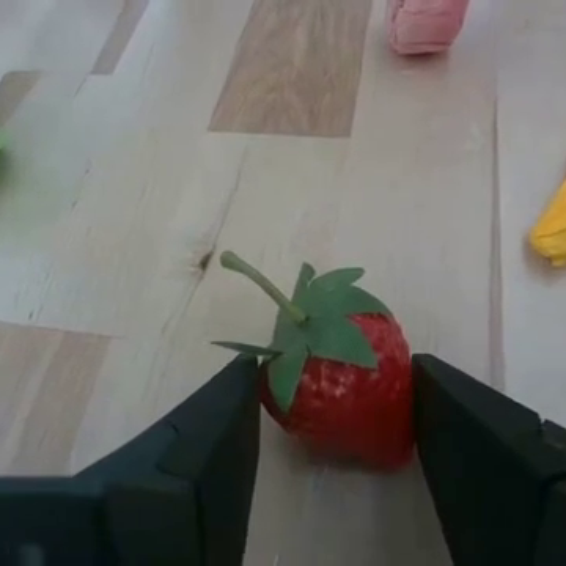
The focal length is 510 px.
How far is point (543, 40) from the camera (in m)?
0.170
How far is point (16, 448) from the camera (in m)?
0.118
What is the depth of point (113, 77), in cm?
18.3
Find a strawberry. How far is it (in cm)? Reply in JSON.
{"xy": [337, 360], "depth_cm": 9.8}
